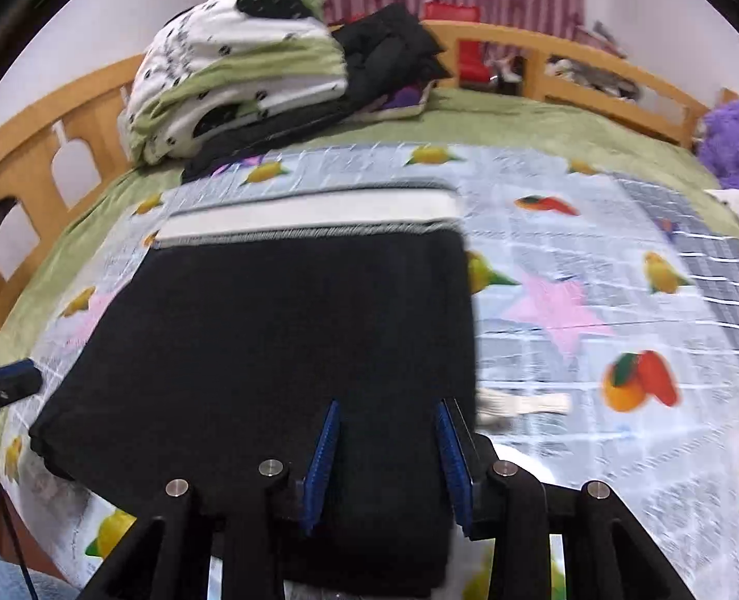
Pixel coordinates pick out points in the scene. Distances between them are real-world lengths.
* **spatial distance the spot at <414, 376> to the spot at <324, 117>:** 578 mm
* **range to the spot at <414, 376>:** 148 mm
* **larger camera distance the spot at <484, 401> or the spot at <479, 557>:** the spot at <484, 401>
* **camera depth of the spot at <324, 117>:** 552 mm
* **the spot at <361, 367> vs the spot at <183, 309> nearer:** the spot at <361, 367>
